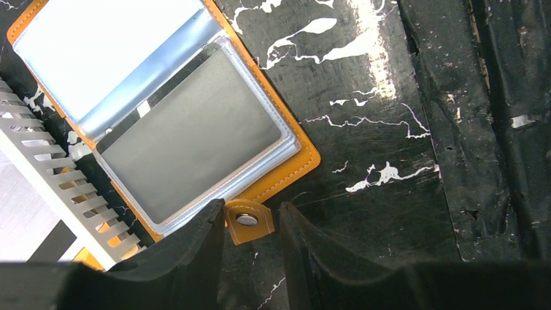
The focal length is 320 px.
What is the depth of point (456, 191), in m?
0.156
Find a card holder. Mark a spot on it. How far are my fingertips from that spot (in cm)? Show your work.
Where the fingertips would meet: pixel (250, 208), depth ≈ 14.9 cm
Card holder: pixel (217, 143), depth ≈ 15.5 cm
Ahead = object depth − fingertip depth = 15.5 − 14.9 = 0.6 cm
Right of the fingertips ≈ -1.6 cm
Down from the fingertips ≈ -3.1 cm
Distance = √(ahead² + right² + down²) = √(0.6² + (-1.6)² + (-3.1)²) = 3.5 cm
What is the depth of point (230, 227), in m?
0.158
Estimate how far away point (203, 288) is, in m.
0.089
